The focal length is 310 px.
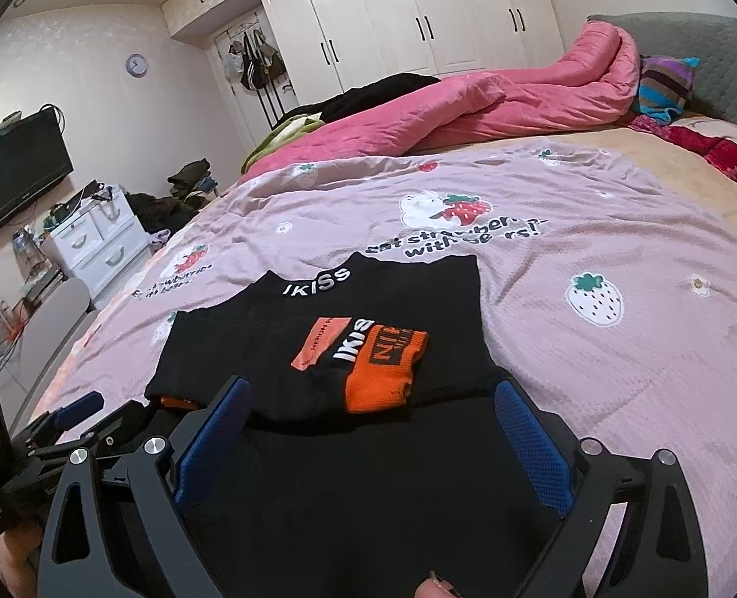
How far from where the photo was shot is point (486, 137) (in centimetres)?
79.4

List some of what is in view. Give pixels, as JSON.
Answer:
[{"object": "TV", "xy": [15, 170]}]

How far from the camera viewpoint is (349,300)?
348 millimetres

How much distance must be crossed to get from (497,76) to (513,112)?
0.548ft

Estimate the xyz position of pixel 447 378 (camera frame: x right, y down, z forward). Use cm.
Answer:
(6.0, 6.0, 22.5)

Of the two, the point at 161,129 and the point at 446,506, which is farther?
the point at 161,129

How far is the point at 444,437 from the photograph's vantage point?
0.633 feet

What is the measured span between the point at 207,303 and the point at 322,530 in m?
0.394

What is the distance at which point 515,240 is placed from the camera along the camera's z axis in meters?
0.340

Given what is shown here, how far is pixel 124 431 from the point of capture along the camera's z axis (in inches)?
5.16

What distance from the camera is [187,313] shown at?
39.7 centimetres

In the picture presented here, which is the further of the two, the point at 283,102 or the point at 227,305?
the point at 283,102

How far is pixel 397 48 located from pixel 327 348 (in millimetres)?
2602

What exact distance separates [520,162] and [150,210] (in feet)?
6.328

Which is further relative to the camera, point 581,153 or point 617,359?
point 581,153

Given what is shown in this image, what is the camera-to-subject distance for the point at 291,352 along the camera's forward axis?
300 mm

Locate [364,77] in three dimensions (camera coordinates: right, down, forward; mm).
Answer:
(-42, -1809, 2077)

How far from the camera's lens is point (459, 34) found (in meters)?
1.727
